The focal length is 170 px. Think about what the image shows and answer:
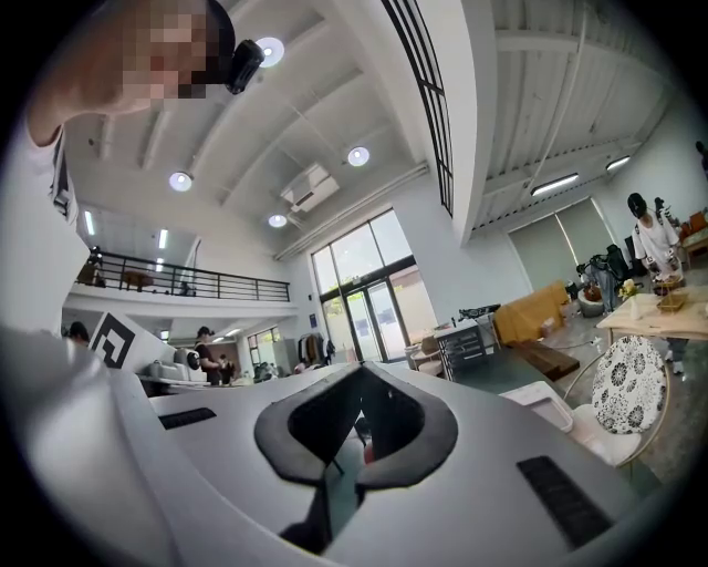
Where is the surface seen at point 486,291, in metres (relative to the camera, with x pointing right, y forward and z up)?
(2.626, 2.963, -0.200)

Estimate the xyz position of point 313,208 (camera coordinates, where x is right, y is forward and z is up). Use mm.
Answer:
(-1469, 5125, 2399)

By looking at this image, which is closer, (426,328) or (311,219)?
(426,328)

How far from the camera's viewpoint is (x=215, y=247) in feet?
12.39

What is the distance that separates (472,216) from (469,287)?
166.0 centimetres

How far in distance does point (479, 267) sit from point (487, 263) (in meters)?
0.19

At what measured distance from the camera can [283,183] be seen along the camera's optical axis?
4.14 meters

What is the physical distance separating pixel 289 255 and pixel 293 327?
247.7 centimetres

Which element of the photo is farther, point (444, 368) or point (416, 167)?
point (416, 167)

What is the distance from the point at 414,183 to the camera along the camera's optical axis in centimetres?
392.0

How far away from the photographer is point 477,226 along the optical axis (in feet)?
9.92

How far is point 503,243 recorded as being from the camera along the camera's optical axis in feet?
9.34

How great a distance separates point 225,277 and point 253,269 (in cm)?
95.5

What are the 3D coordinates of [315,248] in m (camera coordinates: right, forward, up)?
(-1.386, 5.287, 1.087)

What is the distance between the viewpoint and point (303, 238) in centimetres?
495.9

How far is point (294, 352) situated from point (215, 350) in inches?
179.83

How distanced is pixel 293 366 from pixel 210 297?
3074 millimetres

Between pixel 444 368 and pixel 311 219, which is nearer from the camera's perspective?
pixel 444 368

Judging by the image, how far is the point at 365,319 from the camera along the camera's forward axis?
14.650ft

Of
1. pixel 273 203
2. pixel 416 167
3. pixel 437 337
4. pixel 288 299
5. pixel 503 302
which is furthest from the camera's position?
pixel 288 299

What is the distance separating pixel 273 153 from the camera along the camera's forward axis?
127.61 inches

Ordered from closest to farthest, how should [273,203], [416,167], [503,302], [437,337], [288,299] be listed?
[437,337]
[503,302]
[416,167]
[273,203]
[288,299]

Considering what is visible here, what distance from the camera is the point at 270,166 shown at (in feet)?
11.60
